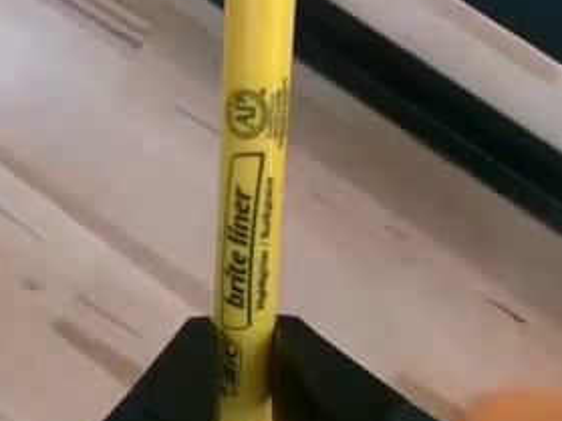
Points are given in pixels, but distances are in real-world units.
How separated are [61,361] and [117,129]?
0.10 m

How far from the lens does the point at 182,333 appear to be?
9.6 cm

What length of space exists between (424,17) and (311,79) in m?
0.04

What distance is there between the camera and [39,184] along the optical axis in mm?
250

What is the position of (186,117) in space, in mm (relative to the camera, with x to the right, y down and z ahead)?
(-36, -35, 243)

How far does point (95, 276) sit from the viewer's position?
25.1 centimetres

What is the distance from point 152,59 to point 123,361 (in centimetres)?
11.8

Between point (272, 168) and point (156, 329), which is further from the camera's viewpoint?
point (156, 329)

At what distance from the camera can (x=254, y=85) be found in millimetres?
91

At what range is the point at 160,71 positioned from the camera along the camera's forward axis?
0.24 metres

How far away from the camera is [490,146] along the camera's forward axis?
220mm

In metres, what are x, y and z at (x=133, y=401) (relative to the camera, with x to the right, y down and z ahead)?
(-0.017, 0.022, 0.072)

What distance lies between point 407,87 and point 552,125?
4.8cm

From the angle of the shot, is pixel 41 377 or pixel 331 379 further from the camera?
pixel 41 377

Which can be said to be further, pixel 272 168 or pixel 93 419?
pixel 93 419

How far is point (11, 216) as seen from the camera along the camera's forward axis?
0.826ft

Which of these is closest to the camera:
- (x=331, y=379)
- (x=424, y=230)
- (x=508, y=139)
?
(x=331, y=379)

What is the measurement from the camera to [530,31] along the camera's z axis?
563mm

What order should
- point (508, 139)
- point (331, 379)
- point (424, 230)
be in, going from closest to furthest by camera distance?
point (331, 379) → point (508, 139) → point (424, 230)

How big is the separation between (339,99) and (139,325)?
114 mm

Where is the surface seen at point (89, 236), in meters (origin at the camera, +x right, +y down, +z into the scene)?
(-0.076, 0.010, 0.250)

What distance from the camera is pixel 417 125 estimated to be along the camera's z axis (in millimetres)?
227

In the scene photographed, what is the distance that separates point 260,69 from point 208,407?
0.150ft
